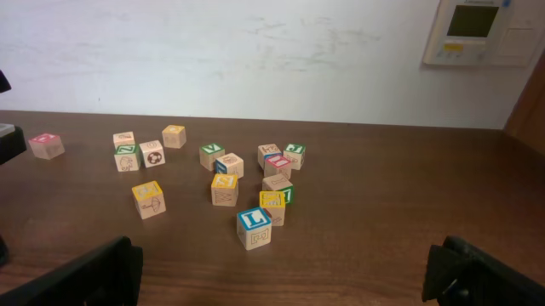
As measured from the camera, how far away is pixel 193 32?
0.537m

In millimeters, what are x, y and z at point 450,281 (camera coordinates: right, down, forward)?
(53, 38, 81)

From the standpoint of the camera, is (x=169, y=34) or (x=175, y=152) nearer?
(x=175, y=152)

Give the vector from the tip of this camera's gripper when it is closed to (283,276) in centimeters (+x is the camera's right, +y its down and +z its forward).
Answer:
(1.4, 9.1, 18.4)

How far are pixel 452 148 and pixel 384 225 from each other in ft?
1.049

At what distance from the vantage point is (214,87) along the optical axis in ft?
1.941

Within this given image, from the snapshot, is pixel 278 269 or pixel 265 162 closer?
pixel 278 269

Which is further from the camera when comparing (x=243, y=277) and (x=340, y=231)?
(x=340, y=231)

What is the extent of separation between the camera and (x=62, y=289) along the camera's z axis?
2.37 inches

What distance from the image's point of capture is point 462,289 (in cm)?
7.6

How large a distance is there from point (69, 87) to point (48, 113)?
80 millimetres

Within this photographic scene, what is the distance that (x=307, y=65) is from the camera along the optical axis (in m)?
0.574

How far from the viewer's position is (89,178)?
403mm

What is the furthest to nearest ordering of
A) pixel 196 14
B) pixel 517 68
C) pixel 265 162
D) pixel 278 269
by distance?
pixel 517 68 → pixel 196 14 → pixel 265 162 → pixel 278 269

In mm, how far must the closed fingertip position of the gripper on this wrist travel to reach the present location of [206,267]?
216

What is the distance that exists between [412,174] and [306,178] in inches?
7.29

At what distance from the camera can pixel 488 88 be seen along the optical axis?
61.1 centimetres

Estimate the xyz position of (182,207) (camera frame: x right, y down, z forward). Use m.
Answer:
(-0.114, 0.073, 0.360)

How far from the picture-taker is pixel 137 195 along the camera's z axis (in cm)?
33.1

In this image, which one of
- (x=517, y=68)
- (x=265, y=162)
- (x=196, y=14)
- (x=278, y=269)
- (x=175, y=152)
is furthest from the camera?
(x=517, y=68)

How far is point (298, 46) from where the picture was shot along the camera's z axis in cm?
55.4

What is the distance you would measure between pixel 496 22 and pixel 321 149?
0.430m

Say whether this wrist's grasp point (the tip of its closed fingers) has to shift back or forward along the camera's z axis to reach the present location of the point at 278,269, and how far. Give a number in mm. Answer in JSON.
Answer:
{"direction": "forward", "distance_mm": 190}

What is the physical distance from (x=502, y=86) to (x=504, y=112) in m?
0.070

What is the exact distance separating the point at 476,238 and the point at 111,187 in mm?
488

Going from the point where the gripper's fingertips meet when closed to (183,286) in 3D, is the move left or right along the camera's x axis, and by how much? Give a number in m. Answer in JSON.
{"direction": "left", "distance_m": 0.083}

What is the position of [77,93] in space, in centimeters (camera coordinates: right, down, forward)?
(-41.6, -12.6, 59.3)
